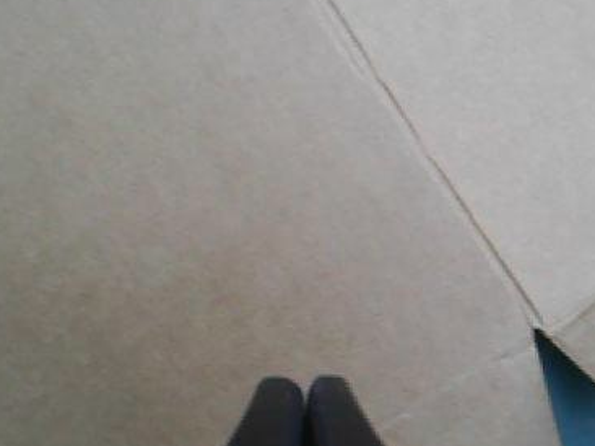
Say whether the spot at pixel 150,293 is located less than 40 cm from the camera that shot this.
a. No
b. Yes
b
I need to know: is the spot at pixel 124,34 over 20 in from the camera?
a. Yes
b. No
b
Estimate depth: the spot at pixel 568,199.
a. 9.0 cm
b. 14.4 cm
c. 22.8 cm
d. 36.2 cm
c
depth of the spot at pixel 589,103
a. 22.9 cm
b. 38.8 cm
a
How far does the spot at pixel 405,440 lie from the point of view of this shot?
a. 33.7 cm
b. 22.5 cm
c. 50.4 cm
b
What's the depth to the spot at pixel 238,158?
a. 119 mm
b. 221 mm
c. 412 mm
b
